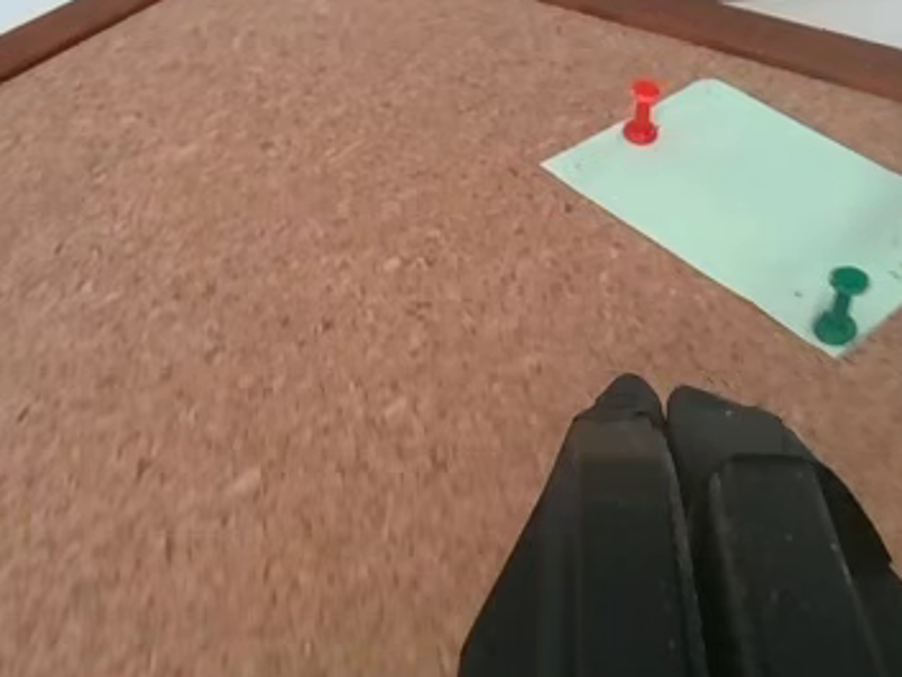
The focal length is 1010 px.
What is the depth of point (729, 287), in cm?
17.5
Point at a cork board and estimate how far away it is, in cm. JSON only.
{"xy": [146, 486], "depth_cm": 14.7}
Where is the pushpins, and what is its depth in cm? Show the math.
Location: (839, 305)
Endpoints: (828, 345), (856, 269)
Apparent span = √((856 − 828)² + (345 − 269)²) = 81 px
Physical span ≈ 1.4 cm
Depth = focal length × physical span / apparent span = 1010 × 1.4 / 81 = 17.5 cm
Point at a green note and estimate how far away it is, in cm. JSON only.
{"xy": [770, 205], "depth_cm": 19.1}
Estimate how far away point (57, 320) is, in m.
0.173
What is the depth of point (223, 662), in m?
0.126
